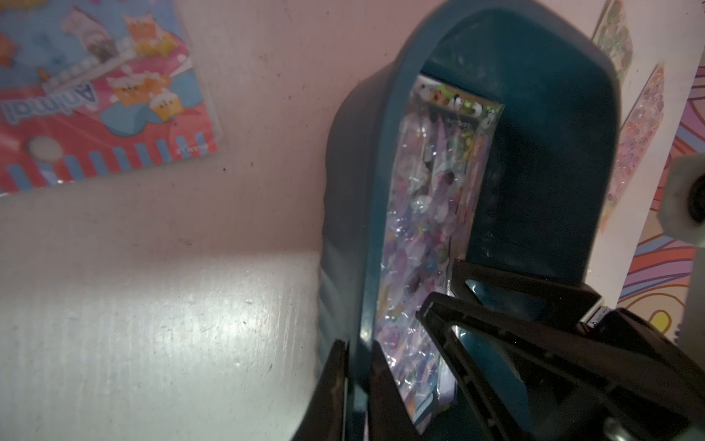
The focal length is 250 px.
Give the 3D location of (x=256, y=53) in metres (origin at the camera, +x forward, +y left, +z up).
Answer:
(0.098, 0.039, 0.061)

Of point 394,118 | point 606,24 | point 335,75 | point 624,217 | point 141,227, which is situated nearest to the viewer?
point 394,118

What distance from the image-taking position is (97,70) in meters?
0.078

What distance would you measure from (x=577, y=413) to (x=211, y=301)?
0.159 meters

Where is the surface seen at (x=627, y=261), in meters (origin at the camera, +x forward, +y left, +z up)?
(0.446, -0.498, -0.076)

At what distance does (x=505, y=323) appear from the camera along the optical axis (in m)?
0.109

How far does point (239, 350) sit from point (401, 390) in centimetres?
10.4

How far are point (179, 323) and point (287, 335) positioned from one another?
51mm

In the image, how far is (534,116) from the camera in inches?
5.94

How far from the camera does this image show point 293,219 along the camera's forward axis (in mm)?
121

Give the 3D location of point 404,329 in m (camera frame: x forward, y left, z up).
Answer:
(0.152, -0.032, -0.065)

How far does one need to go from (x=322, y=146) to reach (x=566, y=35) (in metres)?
0.105

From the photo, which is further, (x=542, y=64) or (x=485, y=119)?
(x=485, y=119)

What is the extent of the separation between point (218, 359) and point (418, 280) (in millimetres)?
114

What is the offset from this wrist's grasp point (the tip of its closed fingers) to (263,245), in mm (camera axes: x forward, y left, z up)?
(21, 43, 38)

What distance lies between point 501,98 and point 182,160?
16.8 cm

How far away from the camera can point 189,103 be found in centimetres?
9.1

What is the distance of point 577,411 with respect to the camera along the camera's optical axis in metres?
0.098

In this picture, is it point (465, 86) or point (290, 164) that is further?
point (465, 86)

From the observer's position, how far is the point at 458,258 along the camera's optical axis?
0.572ft

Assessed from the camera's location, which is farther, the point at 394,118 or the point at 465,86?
the point at 465,86

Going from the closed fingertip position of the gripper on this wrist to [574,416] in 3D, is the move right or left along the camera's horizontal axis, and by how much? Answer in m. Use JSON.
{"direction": "right", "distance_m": 0.089}

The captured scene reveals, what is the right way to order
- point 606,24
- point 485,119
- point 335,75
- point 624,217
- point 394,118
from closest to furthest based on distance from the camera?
point 394,118 → point 335,75 → point 485,119 → point 606,24 → point 624,217

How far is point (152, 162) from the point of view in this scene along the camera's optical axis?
89 mm

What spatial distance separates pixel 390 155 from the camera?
0.067 meters

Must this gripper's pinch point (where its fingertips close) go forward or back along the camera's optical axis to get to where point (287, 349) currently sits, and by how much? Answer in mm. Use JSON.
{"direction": "forward", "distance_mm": 40}

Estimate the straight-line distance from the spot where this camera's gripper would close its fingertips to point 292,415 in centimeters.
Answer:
8.8
